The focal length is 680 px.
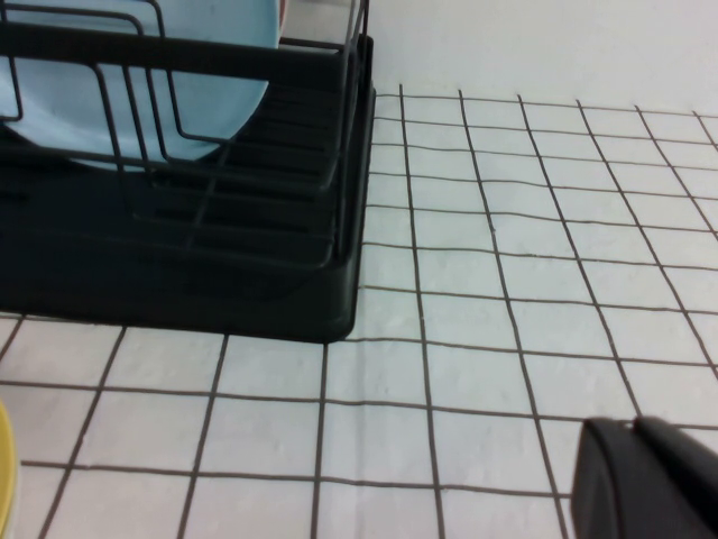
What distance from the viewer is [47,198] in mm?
408

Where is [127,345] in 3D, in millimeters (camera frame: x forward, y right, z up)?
(344, -113, -34)

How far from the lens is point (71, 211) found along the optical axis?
15.79 inches

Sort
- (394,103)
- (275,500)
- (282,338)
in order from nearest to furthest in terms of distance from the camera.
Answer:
(275,500) < (282,338) < (394,103)

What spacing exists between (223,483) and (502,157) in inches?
13.30

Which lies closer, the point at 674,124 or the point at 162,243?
the point at 162,243

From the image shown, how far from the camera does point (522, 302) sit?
1.299ft

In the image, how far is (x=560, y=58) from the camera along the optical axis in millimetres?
590

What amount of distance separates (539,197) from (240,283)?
0.24 metres

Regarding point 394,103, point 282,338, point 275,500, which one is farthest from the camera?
point 394,103

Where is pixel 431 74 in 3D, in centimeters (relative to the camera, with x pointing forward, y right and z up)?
(60.0, 7.2, 17.9)

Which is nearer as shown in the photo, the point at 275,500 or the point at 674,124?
the point at 275,500

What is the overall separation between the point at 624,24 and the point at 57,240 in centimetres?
47.7

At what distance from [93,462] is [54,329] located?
0.278 feet

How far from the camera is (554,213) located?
470 millimetres

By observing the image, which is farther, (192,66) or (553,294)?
(553,294)

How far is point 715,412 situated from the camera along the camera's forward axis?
0.35 m

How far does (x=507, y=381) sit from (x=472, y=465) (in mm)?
57

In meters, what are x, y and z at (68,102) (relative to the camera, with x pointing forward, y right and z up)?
(0.416, -0.171, 0.106)

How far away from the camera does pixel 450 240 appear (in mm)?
433

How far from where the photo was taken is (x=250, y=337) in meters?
0.36

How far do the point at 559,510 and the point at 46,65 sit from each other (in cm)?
36.7

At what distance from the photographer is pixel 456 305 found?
0.39 metres
